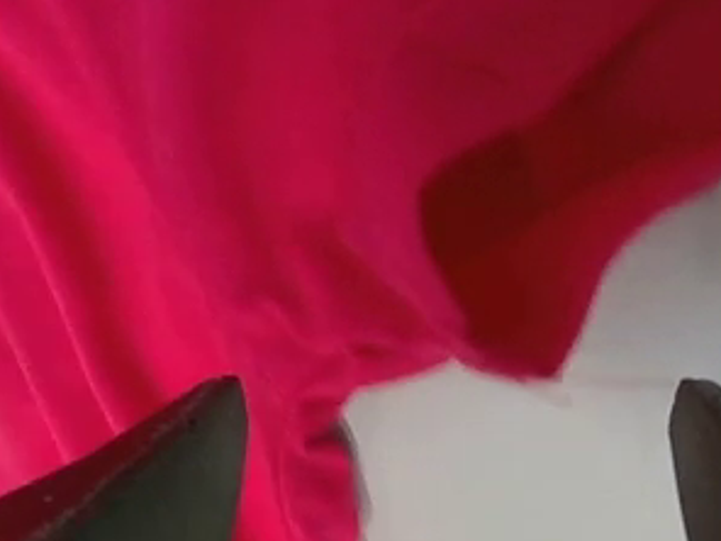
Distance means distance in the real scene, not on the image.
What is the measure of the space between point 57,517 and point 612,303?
0.11 metres

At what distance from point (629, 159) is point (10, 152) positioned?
13.3cm

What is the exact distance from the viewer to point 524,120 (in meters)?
0.15

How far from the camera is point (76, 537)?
0.295 ft

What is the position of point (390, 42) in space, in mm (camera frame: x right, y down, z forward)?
(5, -40, 165)

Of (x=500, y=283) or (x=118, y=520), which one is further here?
(x=500, y=283)

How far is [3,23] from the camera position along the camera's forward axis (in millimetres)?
201

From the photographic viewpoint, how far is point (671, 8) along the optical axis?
0.471ft

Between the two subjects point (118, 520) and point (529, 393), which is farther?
point (529, 393)

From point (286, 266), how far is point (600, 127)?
0.221 ft

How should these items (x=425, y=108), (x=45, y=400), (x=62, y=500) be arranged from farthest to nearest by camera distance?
(x=45, y=400) > (x=425, y=108) > (x=62, y=500)

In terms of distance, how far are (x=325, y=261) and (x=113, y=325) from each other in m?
0.06

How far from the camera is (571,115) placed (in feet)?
0.51

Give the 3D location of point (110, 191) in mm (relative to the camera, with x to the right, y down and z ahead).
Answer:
(-53, -17, 206)

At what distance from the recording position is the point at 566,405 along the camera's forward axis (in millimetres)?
183

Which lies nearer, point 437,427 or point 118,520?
point 118,520

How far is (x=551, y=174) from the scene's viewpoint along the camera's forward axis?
15.8cm

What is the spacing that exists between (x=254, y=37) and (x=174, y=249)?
49 millimetres

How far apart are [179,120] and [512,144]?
6.6 centimetres

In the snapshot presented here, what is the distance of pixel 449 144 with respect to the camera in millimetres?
162

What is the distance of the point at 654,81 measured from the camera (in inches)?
5.79

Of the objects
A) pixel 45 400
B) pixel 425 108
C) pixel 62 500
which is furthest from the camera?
pixel 45 400

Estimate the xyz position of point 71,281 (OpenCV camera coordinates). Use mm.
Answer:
(-64, 2, 214)
